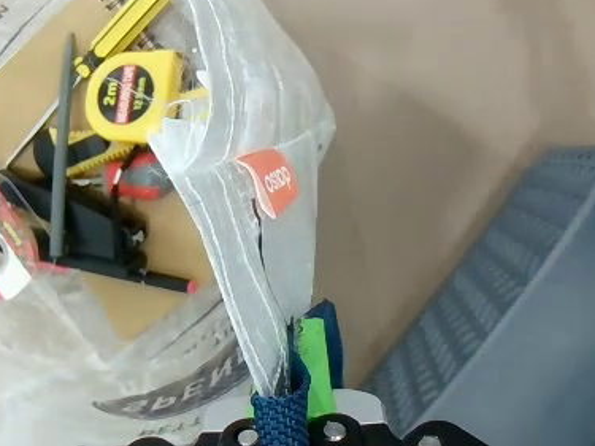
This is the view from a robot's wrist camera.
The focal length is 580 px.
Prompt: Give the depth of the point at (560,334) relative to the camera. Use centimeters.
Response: 36.4 centimeters.

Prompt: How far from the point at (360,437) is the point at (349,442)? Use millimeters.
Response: 4 millimeters.

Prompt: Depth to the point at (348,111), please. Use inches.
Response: 13.5 inches.

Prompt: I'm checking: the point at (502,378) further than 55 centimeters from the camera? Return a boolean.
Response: False

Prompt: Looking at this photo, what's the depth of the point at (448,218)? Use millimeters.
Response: 352 millimeters.

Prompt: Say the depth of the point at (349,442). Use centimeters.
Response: 10.0 centimeters.

